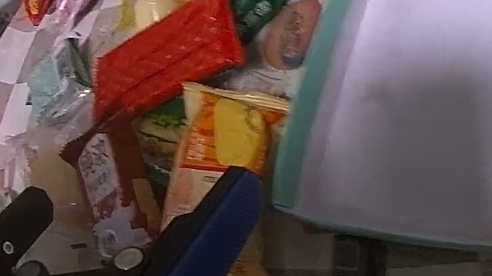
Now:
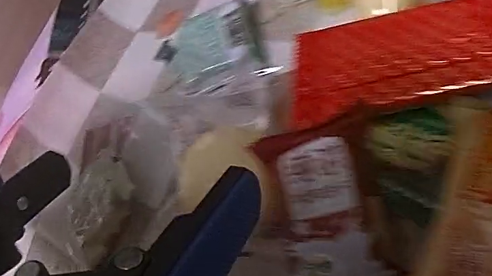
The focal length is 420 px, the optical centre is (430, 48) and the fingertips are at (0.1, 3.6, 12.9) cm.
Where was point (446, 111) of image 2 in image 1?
[185, 98]
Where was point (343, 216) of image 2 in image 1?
[113, 196]
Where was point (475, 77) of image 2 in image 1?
[199, 64]
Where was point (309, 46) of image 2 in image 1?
[105, 66]
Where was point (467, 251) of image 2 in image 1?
[179, 211]
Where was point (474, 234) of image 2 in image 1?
[184, 196]
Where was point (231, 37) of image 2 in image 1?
[60, 71]
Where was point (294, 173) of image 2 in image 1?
[86, 168]
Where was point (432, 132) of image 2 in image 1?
[178, 117]
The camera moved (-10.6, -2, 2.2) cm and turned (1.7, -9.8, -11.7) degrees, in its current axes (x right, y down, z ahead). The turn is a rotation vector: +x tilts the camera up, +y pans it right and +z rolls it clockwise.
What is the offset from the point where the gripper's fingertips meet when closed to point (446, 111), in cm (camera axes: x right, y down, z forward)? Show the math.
Match in image 1: (185, 98)
Lens distortion: too large to triangulate
Depth ≈ 19.4 cm
Right of the camera = (x - centre x) * depth / focal length = (446 - 430) * 19.4 / 420 = 0.7 cm
Down from the camera = (y - centre y) * depth / focal length = (111 - 48) * 19.4 / 420 = 2.9 cm
From the fingertips = (right, down, depth) - fingertips = (0.7, 2.9, 19.4) - (0.1, 3.6, 12.9) = (0.6, -0.7, 6.5) cm
Between the fingers? no
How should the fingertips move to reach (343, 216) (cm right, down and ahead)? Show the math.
Match in image 1: (113, 196)
Lens distortion: too large to triangulate
Depth ≈ 15.6 cm
Right of the camera ≈ -3.5 cm
Down from the camera ≈ 6.8 cm
From the fingertips = (right, down, depth) - fingertips = (-3.5, 6.8, 15.6) - (0.1, 3.6, 12.9) = (-3.6, 3.2, 2.7) cm
Between the fingers? no
